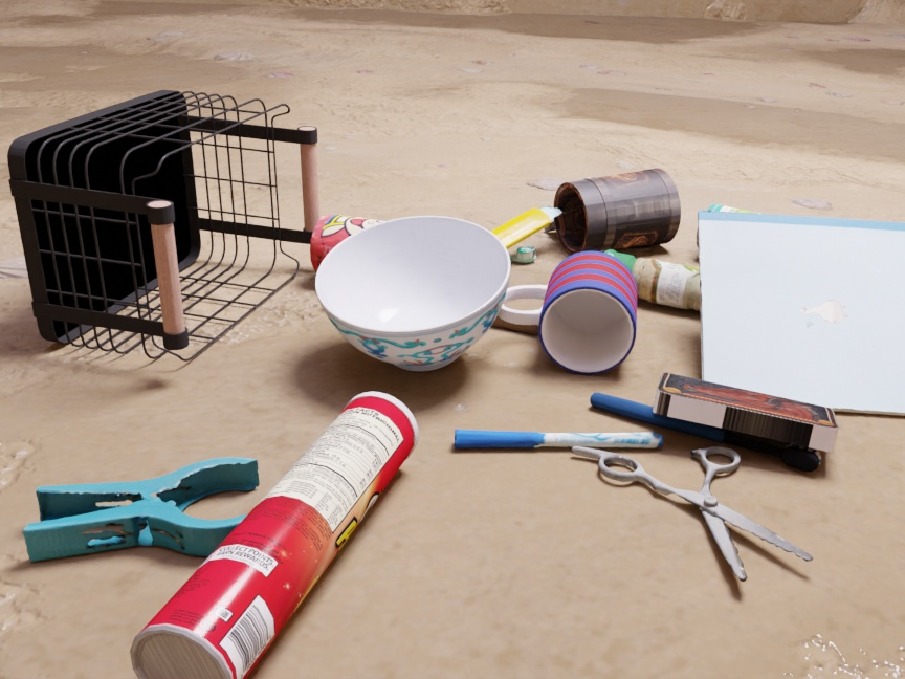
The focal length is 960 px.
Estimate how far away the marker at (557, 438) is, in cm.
64.9
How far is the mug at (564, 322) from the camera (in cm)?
76.6
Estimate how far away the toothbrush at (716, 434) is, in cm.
67.0
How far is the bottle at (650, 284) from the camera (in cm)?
87.3
